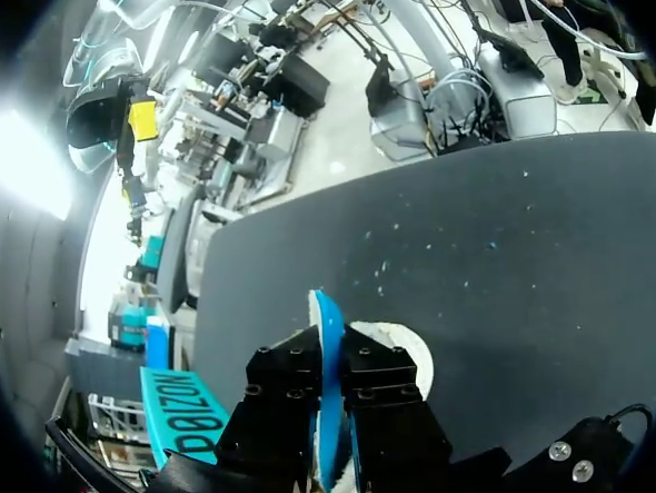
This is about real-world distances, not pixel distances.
- Give me the direct distance from the spot at pixel column 525, row 216 to the spot at pixel column 211, row 66.
- 227.2 centimetres
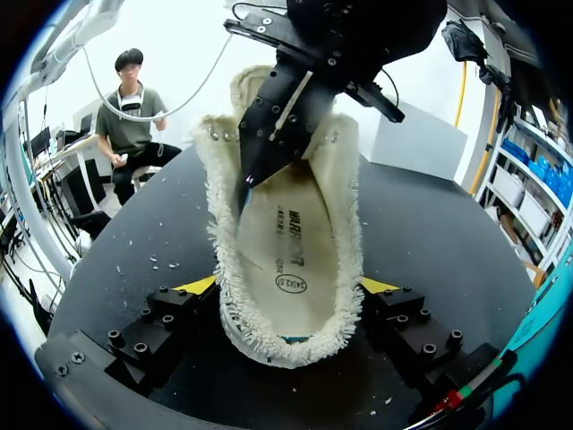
- Give me the direct distance from the shoe at column 345, row 188 to the printed insole at column 286, row 243.
- 4.6 centimetres
